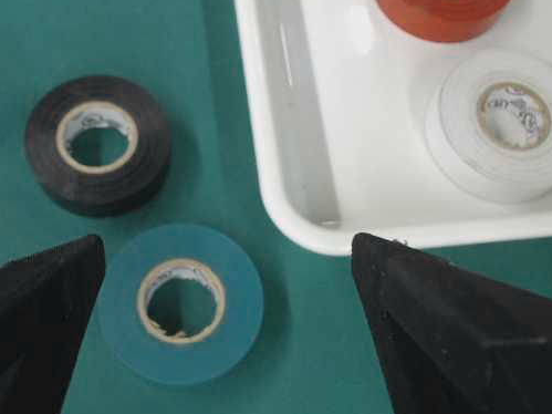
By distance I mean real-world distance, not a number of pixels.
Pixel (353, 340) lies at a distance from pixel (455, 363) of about 224 millimetres.
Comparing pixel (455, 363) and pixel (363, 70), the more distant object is pixel (363, 70).
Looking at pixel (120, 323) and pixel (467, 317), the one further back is pixel (120, 323).
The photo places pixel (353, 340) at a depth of 320 millimetres.
